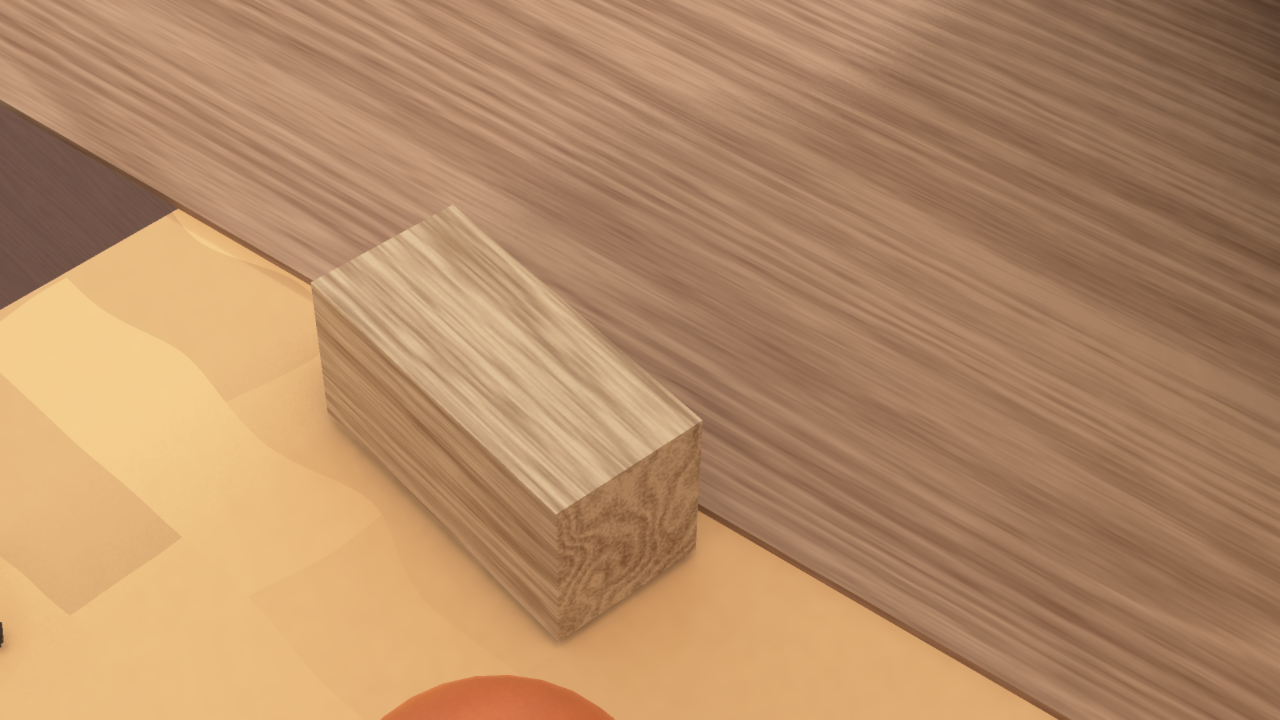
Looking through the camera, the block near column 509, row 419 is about 400 millimetres away.
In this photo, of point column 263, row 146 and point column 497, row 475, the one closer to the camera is point column 497, row 475.
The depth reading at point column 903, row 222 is 491 millimetres.
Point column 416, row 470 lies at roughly 427 millimetres from the camera.
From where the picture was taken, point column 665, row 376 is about 459 millimetres away.
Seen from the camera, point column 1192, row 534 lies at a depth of 432 millimetres.
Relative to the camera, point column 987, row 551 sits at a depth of 429 millimetres.
